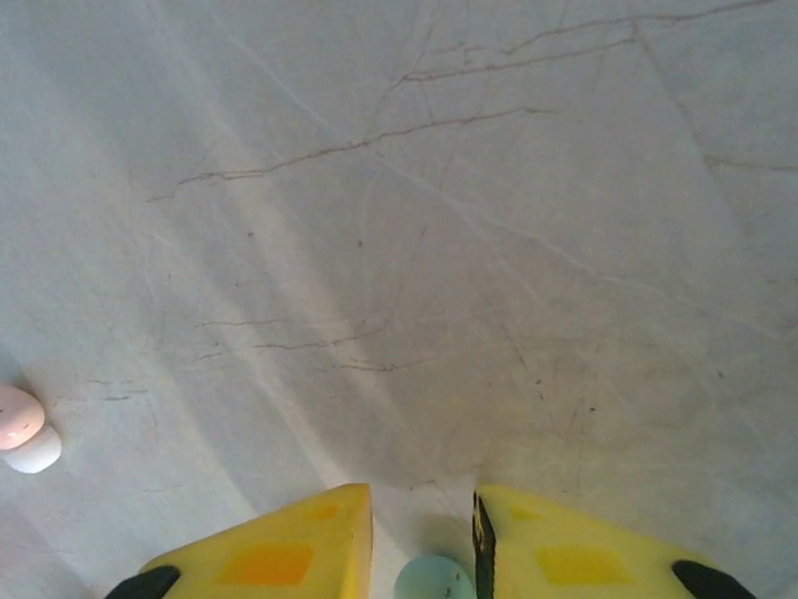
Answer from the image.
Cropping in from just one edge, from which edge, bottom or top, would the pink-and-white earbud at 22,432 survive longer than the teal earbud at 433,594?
bottom
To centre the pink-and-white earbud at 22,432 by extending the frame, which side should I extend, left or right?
left
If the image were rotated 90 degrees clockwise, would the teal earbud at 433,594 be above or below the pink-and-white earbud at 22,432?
below
